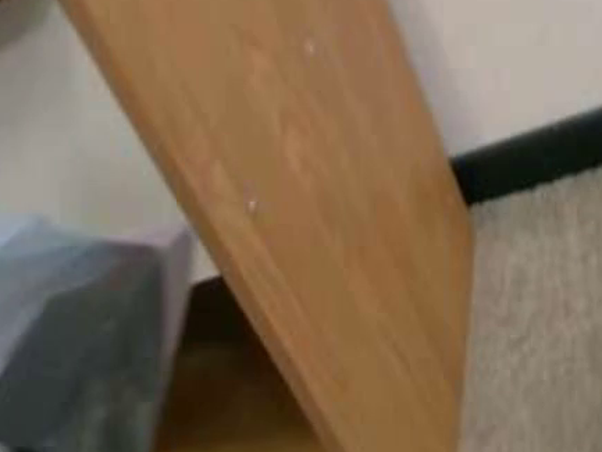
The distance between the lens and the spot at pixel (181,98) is 0.366 m.
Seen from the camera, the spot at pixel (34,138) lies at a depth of 0.395 m.
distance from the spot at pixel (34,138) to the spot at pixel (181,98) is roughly 0.091 m
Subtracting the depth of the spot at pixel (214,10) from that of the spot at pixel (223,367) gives 0.328 m.
